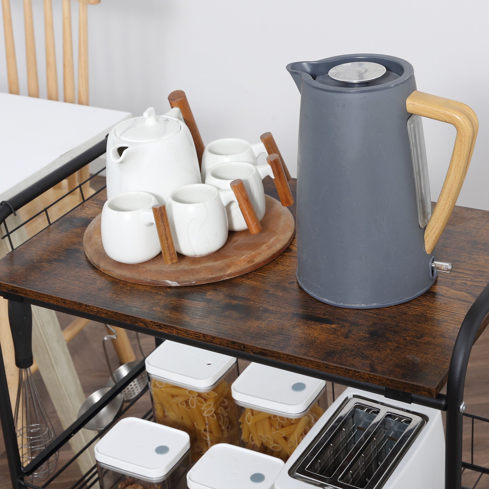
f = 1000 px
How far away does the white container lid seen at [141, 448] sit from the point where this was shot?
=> 107.6 cm.
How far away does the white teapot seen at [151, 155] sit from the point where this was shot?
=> 98.3 cm.
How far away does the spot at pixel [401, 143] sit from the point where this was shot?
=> 86.2 cm.
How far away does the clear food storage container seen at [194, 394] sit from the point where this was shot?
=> 113.4 cm.
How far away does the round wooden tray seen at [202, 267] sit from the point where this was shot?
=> 97.7 cm.
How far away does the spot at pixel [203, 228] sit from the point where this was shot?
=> 96.8 cm.
